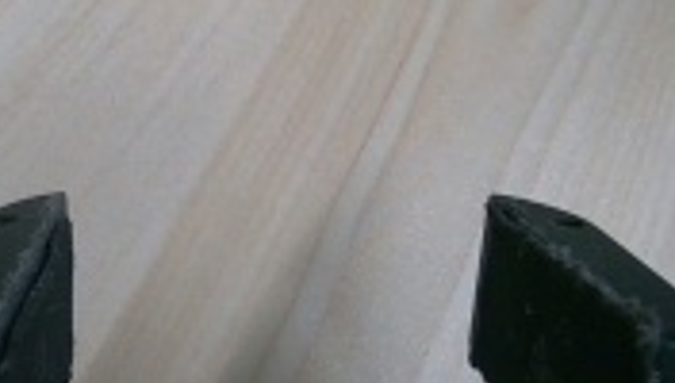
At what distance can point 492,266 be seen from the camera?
96mm

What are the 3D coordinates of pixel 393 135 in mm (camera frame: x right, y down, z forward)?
(9, -10, 150)

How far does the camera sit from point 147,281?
126 millimetres

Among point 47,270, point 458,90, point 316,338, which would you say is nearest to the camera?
point 47,270

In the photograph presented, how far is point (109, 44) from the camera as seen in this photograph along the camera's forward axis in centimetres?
14.1

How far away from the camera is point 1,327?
0.067 metres

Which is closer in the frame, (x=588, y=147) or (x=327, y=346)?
(x=327, y=346)

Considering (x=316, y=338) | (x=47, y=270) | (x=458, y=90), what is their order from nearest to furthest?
(x=47, y=270) < (x=316, y=338) < (x=458, y=90)

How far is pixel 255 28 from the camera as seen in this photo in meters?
0.151

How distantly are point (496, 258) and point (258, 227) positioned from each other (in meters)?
0.050

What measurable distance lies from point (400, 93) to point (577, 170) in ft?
0.114

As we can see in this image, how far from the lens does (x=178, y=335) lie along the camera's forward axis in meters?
0.124

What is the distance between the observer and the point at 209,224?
13.3 centimetres

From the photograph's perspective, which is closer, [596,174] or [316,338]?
[316,338]

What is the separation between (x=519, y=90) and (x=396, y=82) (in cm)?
2.4

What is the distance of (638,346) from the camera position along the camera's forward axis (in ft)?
0.240

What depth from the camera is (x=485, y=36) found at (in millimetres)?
165

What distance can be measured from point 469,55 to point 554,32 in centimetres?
2.0

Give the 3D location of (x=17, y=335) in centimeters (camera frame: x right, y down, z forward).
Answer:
(-2.8, 1.3, 7.0)

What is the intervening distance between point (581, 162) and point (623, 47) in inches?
1.15

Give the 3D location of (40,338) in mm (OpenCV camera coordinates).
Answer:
(-29, 14, 77)

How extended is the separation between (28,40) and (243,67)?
0.038 meters
